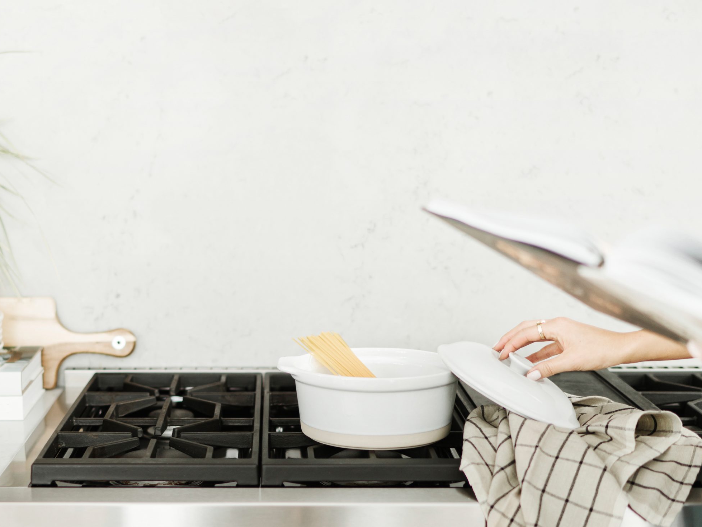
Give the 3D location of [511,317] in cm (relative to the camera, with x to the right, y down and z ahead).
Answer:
(34, 11, 140)

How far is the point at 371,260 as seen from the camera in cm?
136

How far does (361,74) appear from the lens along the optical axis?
51.4 inches

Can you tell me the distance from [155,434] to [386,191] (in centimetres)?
65

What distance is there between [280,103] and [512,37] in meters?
0.48

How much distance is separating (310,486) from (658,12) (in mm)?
1133

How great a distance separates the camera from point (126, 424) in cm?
99

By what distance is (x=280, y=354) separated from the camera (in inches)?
53.9

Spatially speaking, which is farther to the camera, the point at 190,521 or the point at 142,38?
the point at 142,38

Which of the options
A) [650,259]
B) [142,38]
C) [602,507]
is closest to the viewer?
[650,259]

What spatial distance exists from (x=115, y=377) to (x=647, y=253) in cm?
105

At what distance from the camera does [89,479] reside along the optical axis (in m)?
0.86

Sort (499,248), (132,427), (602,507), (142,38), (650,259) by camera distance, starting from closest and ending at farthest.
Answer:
(650,259) → (499,248) → (602,507) → (132,427) → (142,38)

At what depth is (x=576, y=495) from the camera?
0.79m

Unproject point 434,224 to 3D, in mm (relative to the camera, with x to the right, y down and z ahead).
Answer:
(170, -79, 1356)

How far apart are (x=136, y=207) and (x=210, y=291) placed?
0.72 feet

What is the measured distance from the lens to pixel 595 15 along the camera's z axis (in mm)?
1327

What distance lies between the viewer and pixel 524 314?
1405mm

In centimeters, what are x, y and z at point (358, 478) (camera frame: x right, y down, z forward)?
(1, 28, 88)

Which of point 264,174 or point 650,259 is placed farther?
point 264,174

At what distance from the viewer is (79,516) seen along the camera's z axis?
81 cm

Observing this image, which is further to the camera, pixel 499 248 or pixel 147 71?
pixel 147 71

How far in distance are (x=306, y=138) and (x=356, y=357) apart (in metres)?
0.50
